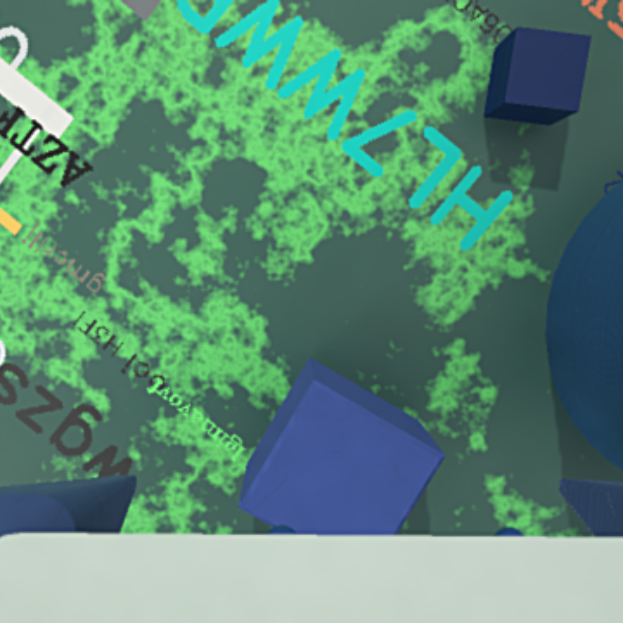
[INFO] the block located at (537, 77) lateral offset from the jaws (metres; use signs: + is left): -0.049
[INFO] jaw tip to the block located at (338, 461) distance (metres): 0.006
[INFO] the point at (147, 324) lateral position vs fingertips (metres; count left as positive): +0.054
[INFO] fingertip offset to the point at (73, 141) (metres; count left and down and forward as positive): [+0.074, -0.086, +0.044]
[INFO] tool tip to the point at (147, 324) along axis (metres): 0.043
